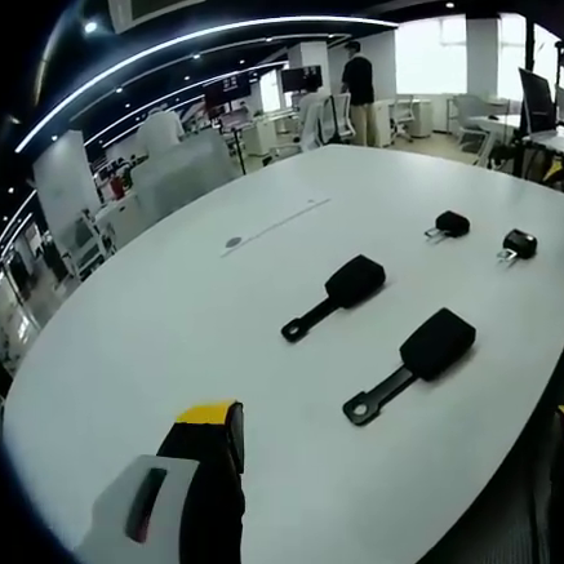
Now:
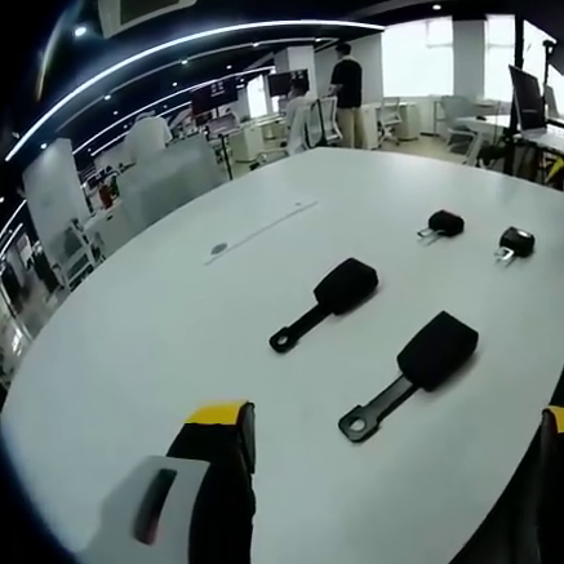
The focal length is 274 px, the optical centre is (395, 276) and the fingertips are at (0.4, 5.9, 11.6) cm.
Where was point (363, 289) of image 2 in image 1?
[371, 285]
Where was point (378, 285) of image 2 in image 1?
[386, 281]
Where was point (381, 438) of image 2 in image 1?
[382, 422]
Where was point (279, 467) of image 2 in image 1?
[285, 449]
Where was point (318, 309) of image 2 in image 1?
[328, 302]
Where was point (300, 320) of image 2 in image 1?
[310, 312]
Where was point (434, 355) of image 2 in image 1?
[435, 350]
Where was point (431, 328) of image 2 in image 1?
[432, 323]
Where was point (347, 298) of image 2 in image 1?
[356, 293]
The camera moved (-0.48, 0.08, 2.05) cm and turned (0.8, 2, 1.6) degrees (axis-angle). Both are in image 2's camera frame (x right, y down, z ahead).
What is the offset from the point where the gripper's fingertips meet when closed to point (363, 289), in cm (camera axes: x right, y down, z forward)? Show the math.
Match in image 1: (371, 285)
Lens distortion: small
Without the rotation = (371, 285) rotated by (-0.8, -2, -1.6) degrees = (362, 290)
Disparity in x = 362 - 363 = -1 px, too small to triangulate
Depth by eye ≈ 33.5 cm
Right of the camera = (x - centre x) · depth / focal length = (363 - 395) · 33.5 / 274 = -3.9 cm
Down from the camera = (y - centre y) · depth / focal length = (289 - 276) · 33.5 / 274 = 1.6 cm
From the fingertips = (right, down, depth) - fingertips = (-3.9, 1.6, 33.5) - (0.4, 5.9, 11.6) = (-4.3, -4.3, 21.9) cm
If I closed now, would that point be between the fingertips? no
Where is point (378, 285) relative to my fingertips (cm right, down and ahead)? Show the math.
Match in image 1: (386, 281)
Lens distortion: small
Without the rotation = (386, 281) rotated by (-0.8, -2, -1.6) degrees = (377, 285)
Disparity in x = 377 - 378 = -1 px, too small to triangulate
Depth by eye ≈ 36.3 cm
Right of the camera = (x - centre x) · depth / focal length = (378 - 395) · 36.3 / 274 = -2.3 cm
Down from the camera = (y - centre y) · depth / focal length = (285 - 276) · 36.3 / 274 = 1.2 cm
From the fingertips = (right, down, depth) - fingertips = (-2.3, 1.2, 36.3) - (0.4, 5.9, 11.6) = (-2.7, -4.7, 24.7) cm
If I closed now, would that point be between the fingertips? no
